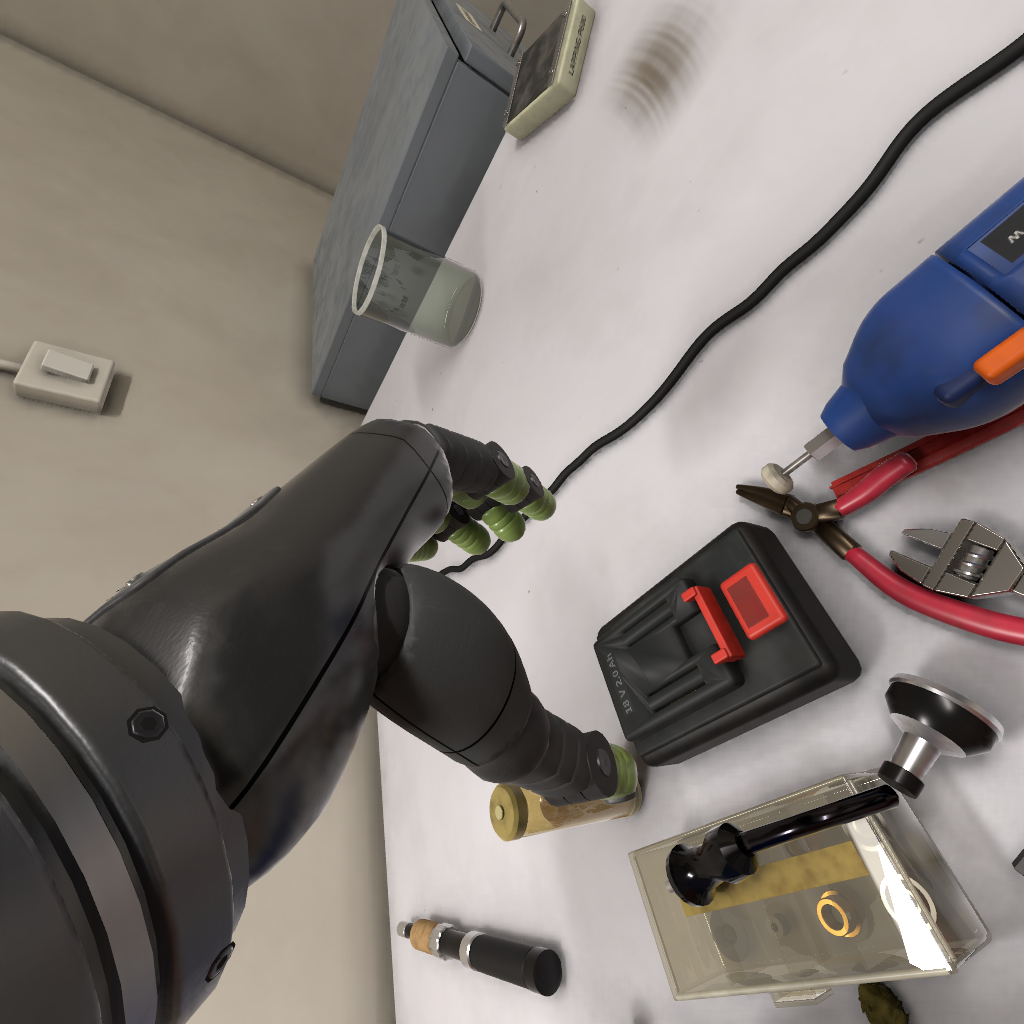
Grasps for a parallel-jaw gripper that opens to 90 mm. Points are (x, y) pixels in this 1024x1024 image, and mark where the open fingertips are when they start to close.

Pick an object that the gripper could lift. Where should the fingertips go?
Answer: [[478, 908], [483, 984]]

